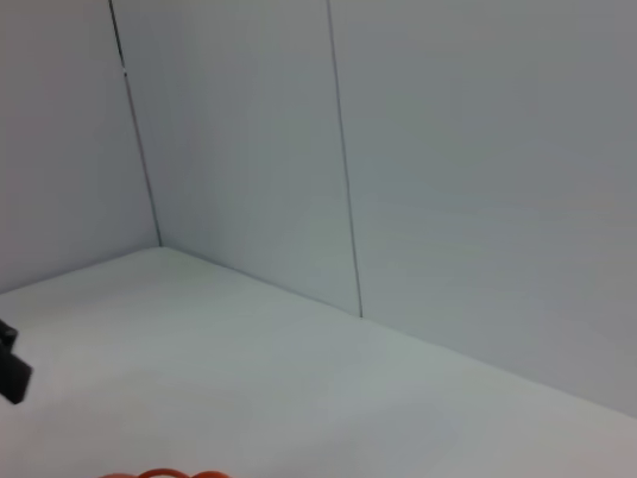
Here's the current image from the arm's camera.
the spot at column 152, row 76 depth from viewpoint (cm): 80.0
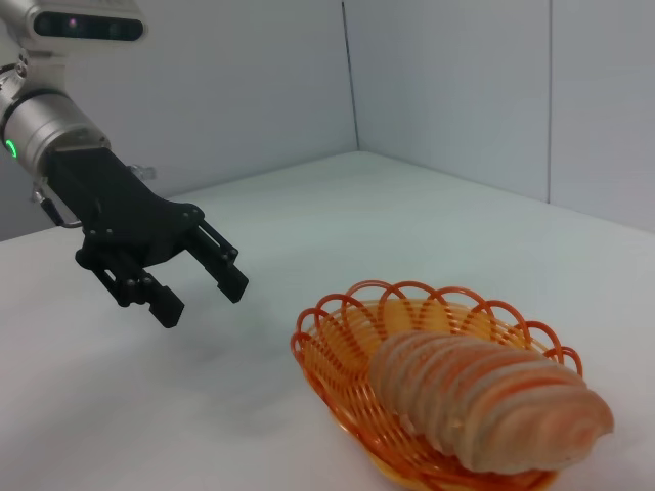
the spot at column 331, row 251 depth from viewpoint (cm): 60.1
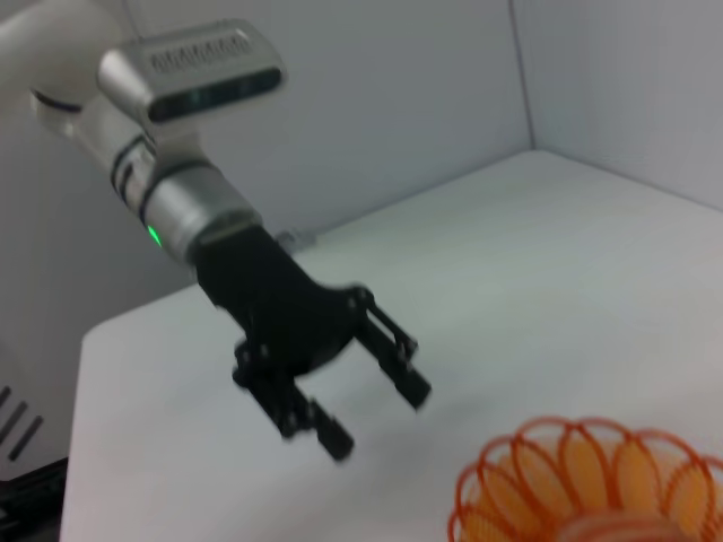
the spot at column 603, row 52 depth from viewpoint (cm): 65.9
